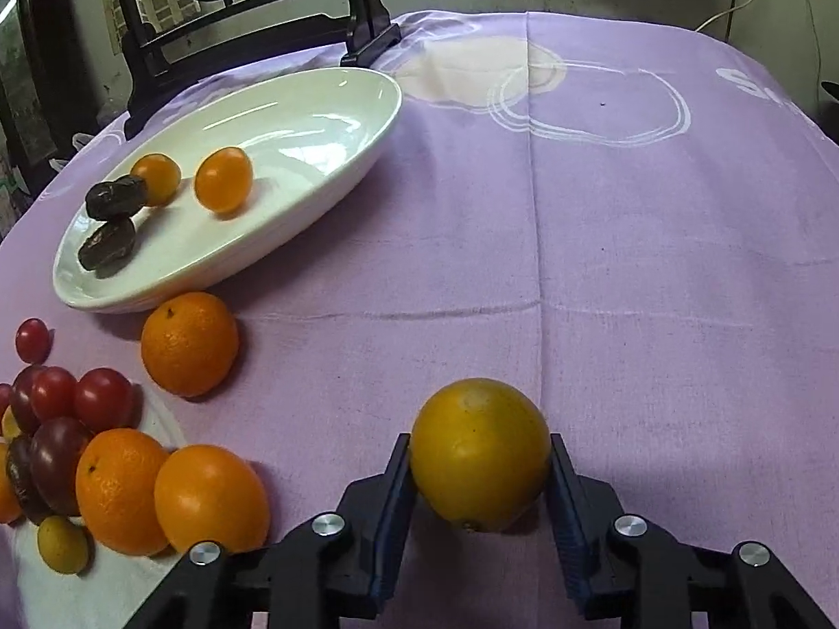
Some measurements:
The distance between the camera and the white dish comes out to 26.2 cm.
Between the purple cloth and the yellow-orange fruit, the object deeper in the scene is the purple cloth.
For the yellow-orange fruit, the width is 3.4 cm.
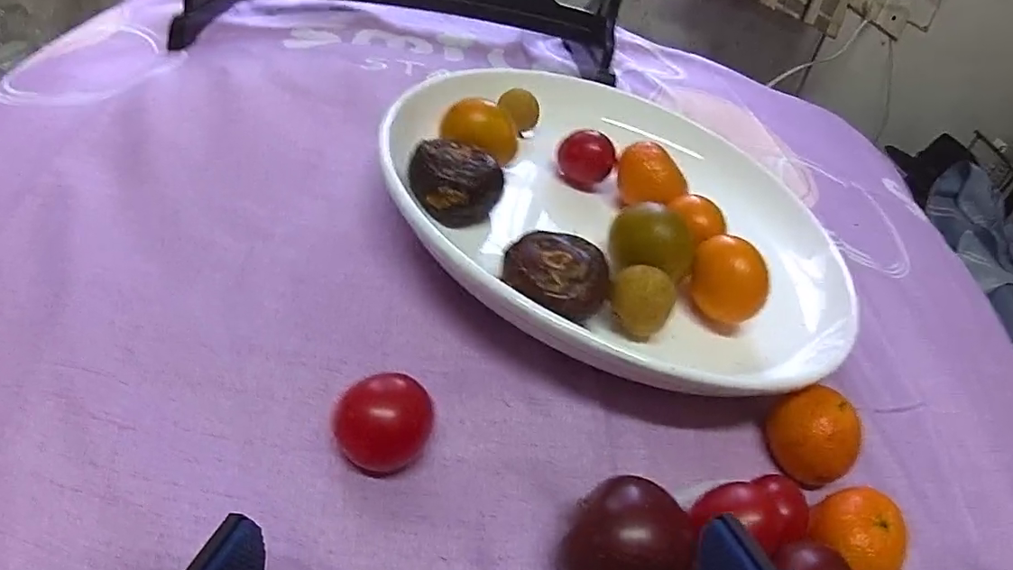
The distance between the camera and the tabletop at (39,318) comes out to 16.1 cm.
For the lone red tomato, the width is 3.1 cm.
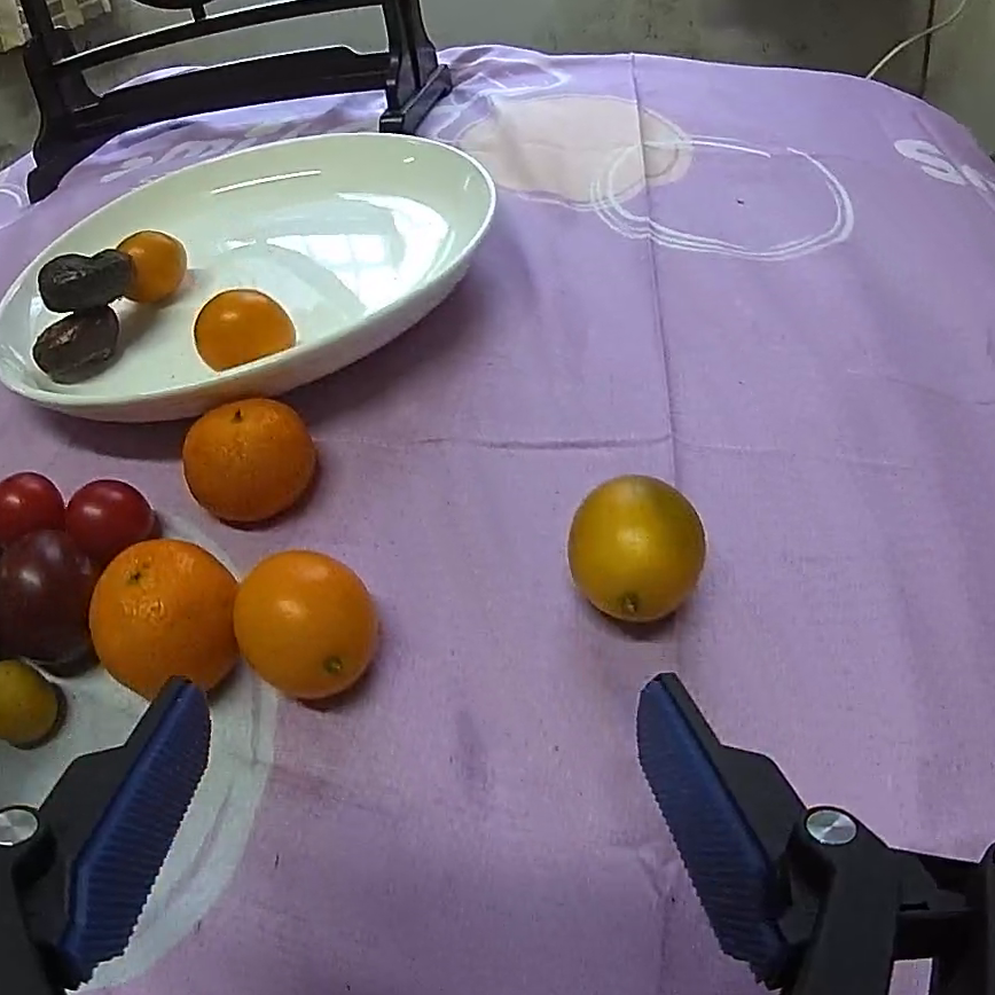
The distance between the camera and the lone yellow fruit comes out to 17.1 cm.
For the lone yellow fruit, the width is 3.7 cm.
